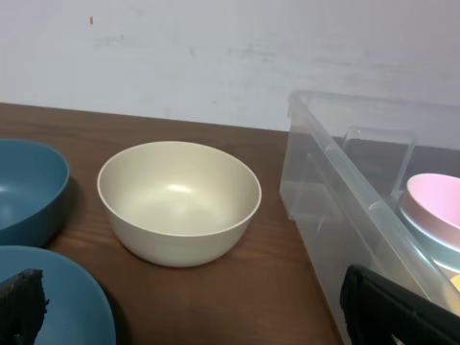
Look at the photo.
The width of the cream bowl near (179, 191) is 15.5 cm.
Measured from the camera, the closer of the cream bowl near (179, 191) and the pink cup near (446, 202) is the pink cup.
